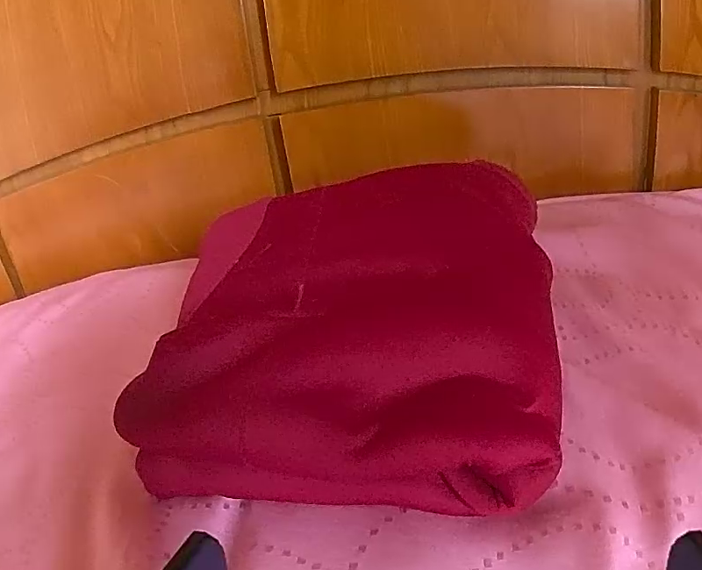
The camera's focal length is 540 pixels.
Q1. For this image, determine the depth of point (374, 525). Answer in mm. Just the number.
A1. 248

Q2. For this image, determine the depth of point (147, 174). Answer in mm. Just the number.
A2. 598

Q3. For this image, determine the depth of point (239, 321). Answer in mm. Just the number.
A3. 281

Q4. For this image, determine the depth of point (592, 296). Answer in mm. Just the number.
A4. 369

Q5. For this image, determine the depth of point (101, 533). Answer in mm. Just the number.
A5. 284

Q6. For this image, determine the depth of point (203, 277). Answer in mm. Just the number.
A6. 335

